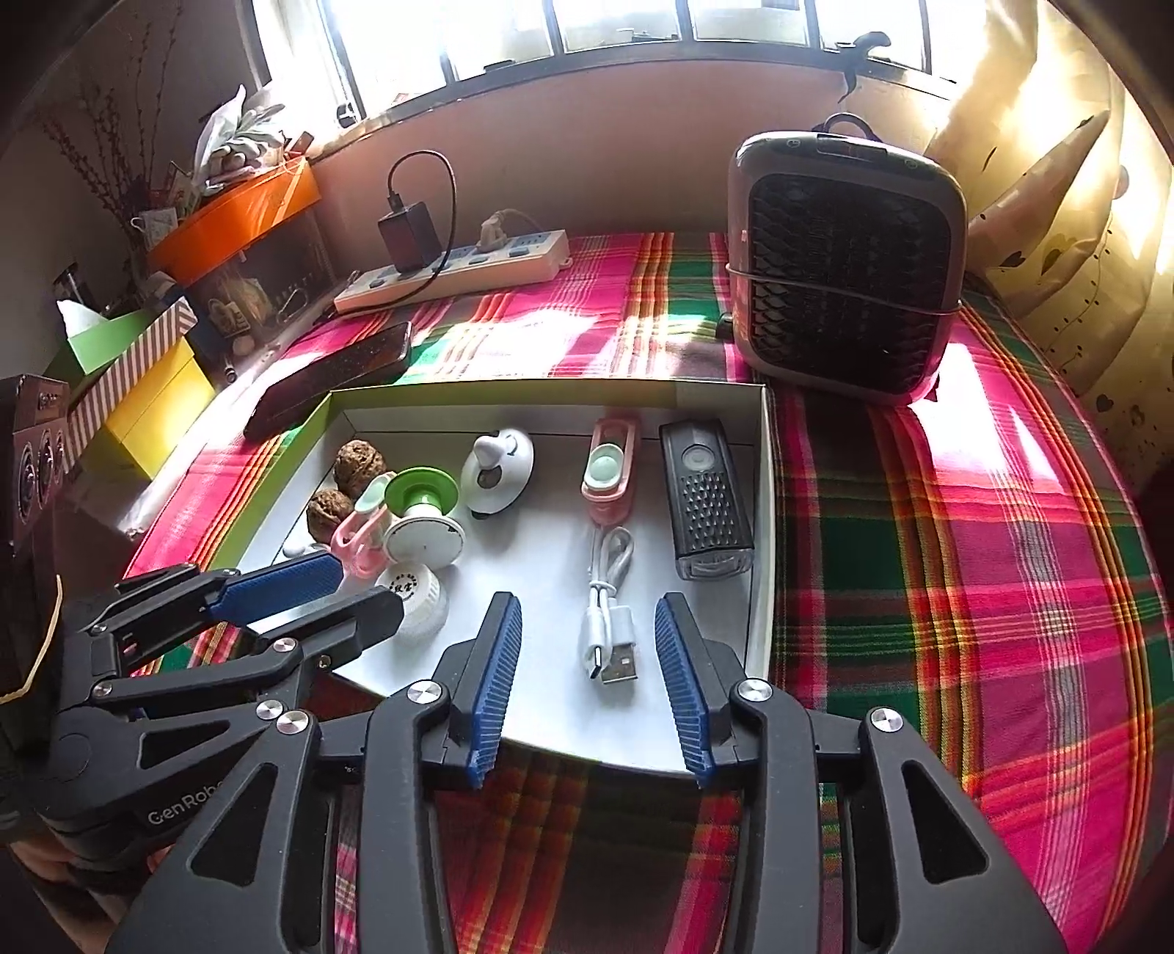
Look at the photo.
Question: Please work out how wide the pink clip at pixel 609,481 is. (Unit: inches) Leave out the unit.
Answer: 0.7

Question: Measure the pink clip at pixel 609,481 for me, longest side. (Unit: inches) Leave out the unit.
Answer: 1.9

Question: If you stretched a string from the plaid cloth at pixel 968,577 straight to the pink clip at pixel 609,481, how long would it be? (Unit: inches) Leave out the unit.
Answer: 6.3

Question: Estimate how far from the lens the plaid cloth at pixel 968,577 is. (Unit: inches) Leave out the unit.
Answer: 5.3

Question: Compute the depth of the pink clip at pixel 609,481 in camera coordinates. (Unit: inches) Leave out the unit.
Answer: 6.7

